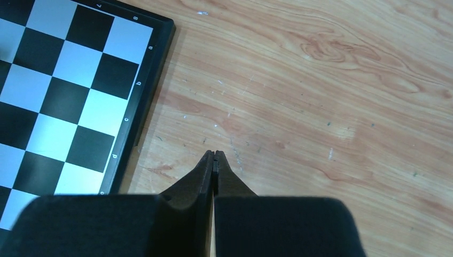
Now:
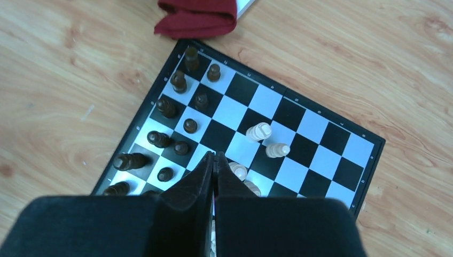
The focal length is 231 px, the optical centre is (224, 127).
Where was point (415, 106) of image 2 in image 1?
[393, 14]
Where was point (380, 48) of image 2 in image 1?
out of view
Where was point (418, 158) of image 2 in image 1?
[399, 83]
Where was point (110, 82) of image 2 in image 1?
out of view
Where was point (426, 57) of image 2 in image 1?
out of view
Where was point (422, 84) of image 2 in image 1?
out of view
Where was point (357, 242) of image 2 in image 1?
on the gripper
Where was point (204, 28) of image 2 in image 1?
out of view
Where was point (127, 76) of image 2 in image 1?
out of view
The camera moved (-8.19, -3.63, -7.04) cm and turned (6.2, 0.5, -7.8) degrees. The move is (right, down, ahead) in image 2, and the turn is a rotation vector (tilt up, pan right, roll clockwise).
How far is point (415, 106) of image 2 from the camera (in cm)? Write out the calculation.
In image 1: (393, 14)
Lens distortion: small
With the camera's turn undone = (393, 14) rotated by (-6.2, -0.5, 7.8) degrees = (395, 66)
Disparity in y = 66 - 106 = -40 px
Pixels from centre = 66 - 127 = -61 px
Depth = (focal length * move down - pixels from centre * move ahead) / disparity = (231 * (-3.63) - (-61) * (-7.04)) / (-40) = (-838.53 - 429.44) / (-40) = -1267.97 / (-40) = 31.7 cm
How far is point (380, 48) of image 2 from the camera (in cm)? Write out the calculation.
In image 1: out of view, so can't triangulate
Depth: about 31.6 cm
